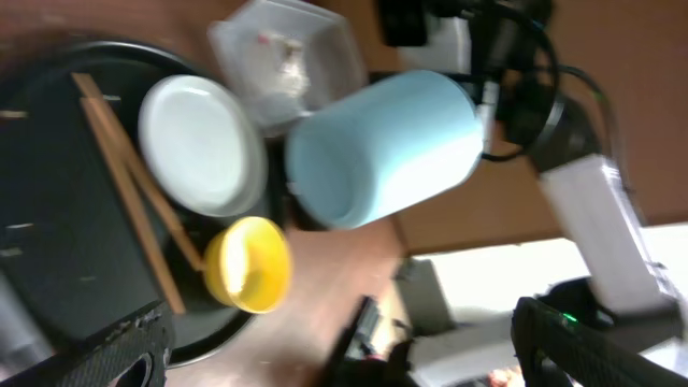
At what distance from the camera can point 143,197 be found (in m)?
0.375

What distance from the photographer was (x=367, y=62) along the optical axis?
0.811 metres

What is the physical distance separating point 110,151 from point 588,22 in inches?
33.88

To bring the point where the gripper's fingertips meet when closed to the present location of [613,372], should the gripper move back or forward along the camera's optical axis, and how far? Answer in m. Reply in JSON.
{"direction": "back", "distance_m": 0.034}

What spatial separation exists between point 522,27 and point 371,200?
22.4 centimetres

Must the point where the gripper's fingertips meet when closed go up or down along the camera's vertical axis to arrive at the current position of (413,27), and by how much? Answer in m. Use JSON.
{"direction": "up", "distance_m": 0.153}

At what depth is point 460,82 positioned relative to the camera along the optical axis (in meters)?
0.244

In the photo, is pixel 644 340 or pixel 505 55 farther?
pixel 644 340

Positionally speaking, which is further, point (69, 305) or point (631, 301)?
point (631, 301)

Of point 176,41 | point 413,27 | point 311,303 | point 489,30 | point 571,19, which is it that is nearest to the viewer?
point 413,27

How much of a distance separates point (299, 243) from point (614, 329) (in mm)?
439

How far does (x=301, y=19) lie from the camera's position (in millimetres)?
640

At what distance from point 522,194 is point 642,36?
0.378m

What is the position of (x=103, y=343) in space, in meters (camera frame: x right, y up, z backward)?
(-0.049, -0.030, -0.070)

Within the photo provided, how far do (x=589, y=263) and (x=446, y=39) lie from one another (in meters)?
0.270

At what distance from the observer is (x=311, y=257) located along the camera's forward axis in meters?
0.630

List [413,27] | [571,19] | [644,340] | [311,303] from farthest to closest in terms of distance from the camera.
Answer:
[571,19]
[311,303]
[644,340]
[413,27]

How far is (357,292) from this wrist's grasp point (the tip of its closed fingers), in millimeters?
677

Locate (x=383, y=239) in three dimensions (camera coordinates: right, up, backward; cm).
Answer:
(10.1, -11.9, -92.3)

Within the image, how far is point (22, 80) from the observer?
295 millimetres

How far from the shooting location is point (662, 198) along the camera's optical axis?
2.486 feet

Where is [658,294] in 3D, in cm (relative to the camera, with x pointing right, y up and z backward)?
(30.2, -9.6, -33.2)

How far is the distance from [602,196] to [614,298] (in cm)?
11.7

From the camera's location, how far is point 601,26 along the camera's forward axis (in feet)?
2.261

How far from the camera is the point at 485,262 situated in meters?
1.324

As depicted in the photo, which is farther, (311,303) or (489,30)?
(311,303)

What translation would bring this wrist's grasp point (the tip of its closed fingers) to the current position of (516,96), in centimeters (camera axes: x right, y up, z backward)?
(14.7, 11.7, -20.0)
